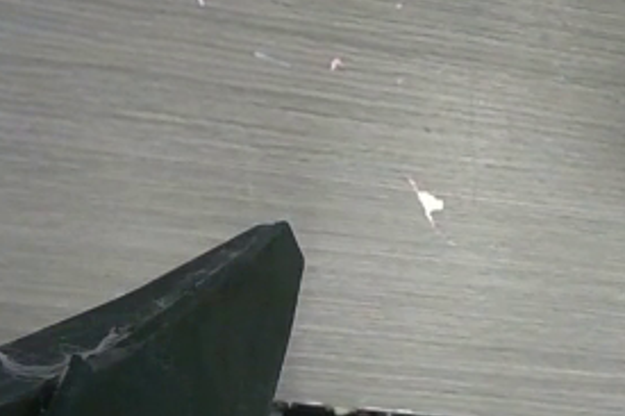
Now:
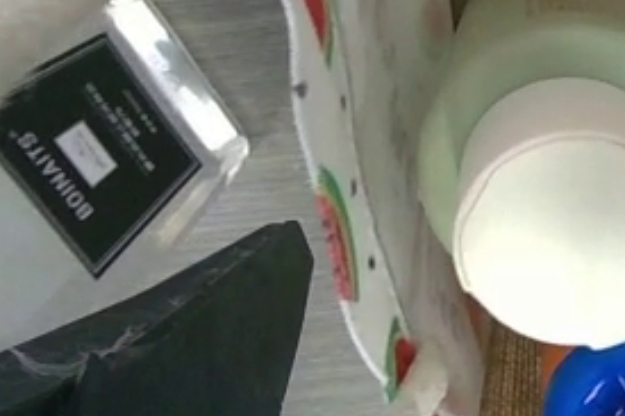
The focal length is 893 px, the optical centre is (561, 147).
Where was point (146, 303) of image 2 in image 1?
on the gripper
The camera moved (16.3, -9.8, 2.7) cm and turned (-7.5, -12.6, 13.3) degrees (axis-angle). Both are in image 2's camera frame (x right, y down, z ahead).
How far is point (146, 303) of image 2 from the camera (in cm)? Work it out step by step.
Match in image 1: it moves with the camera, so can't triangulate
Depth by eye: about 10.4 cm
